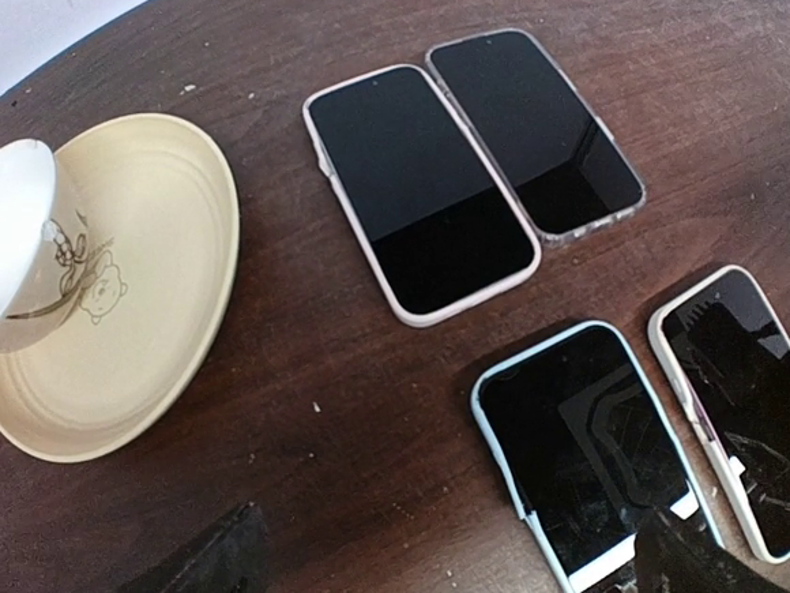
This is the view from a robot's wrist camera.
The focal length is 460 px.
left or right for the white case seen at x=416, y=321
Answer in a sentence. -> That's left.
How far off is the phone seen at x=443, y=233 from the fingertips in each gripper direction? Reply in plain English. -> 0.2 inches to the left, 1.1 inches up and 5.7 inches forward, gripper frame.
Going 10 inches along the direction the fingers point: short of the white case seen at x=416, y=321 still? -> nope
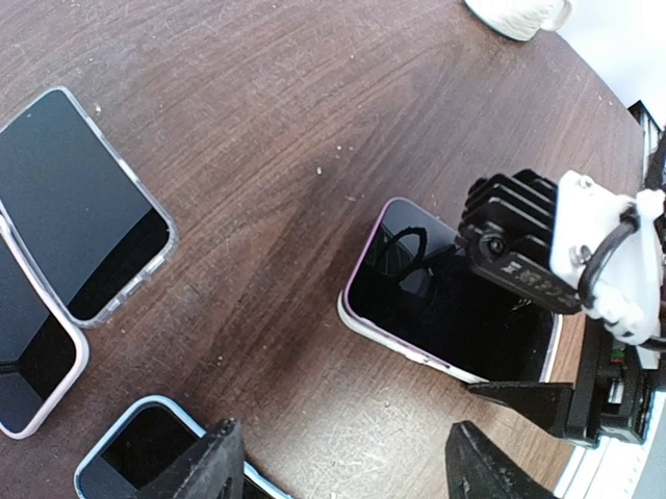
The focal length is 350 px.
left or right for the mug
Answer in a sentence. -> That's right.
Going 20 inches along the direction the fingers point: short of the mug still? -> nope
